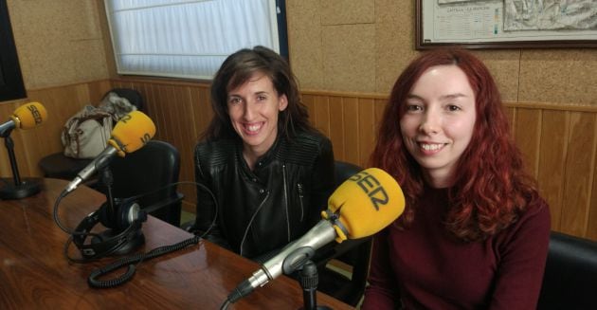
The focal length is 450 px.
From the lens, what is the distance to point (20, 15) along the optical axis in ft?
11.7

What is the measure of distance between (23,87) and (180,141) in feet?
4.37

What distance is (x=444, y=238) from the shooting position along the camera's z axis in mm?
1121

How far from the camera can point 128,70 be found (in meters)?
3.96

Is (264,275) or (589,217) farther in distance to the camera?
(589,217)

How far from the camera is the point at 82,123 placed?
352 cm

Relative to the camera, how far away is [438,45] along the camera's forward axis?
209cm

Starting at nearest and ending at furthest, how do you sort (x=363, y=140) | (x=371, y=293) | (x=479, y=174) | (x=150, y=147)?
1. (x=479, y=174)
2. (x=371, y=293)
3. (x=150, y=147)
4. (x=363, y=140)

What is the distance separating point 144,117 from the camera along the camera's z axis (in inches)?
55.9

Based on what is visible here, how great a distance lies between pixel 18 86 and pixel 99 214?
285cm

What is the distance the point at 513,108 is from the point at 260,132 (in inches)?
45.1

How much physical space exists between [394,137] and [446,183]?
0.59 ft

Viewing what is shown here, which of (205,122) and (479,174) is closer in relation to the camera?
(479,174)

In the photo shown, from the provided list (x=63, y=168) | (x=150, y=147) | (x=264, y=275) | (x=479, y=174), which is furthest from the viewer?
(x=63, y=168)

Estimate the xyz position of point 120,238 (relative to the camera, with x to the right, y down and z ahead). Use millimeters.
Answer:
(-535, 251, 1347)

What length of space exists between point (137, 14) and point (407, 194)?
320cm

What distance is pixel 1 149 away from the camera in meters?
3.60

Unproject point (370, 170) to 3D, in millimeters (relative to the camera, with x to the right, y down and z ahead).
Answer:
(139, 29, 855)

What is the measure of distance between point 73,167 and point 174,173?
5.70 ft

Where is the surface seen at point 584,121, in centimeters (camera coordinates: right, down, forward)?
(113, -13, 177)

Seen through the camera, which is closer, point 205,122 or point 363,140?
point 363,140

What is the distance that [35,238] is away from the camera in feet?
4.96

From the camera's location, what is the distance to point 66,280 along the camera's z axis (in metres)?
1.24
